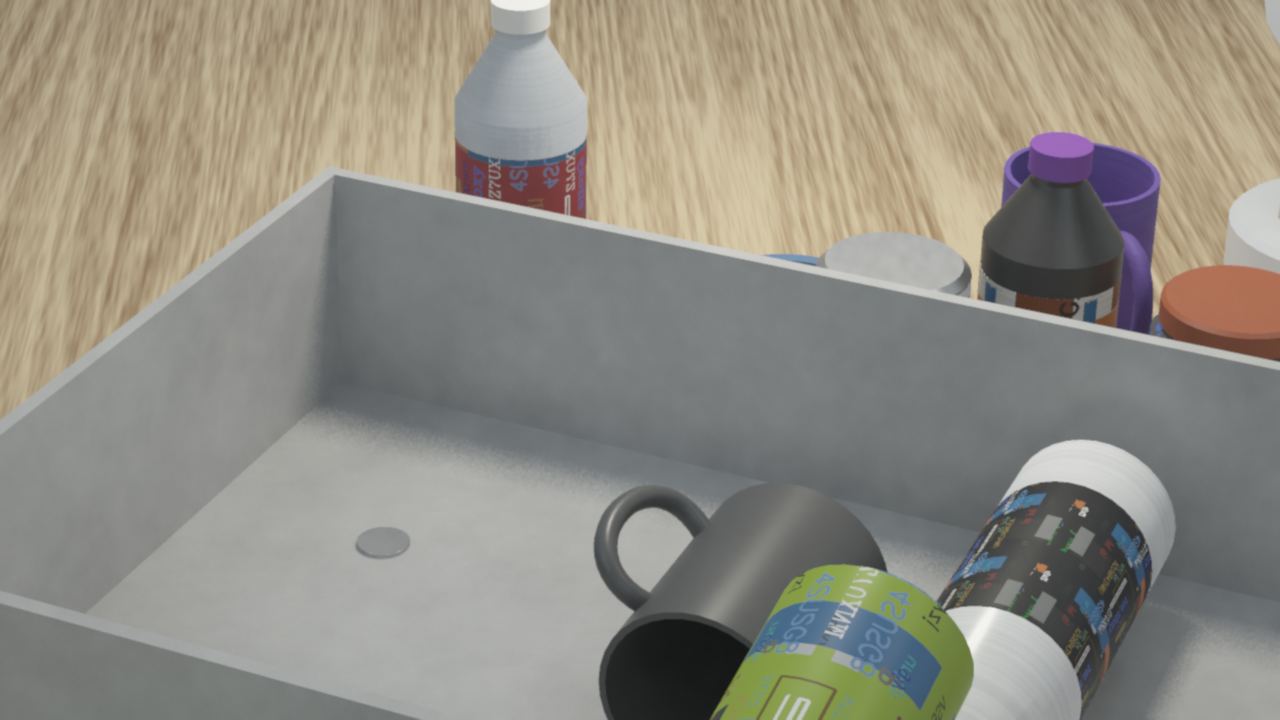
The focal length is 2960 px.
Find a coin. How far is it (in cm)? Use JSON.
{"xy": [383, 542], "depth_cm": 137.4}
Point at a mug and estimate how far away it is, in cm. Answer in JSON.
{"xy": [712, 591], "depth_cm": 118.6}
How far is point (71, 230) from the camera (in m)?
1.671
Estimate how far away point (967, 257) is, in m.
1.659
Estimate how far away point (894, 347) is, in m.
1.370
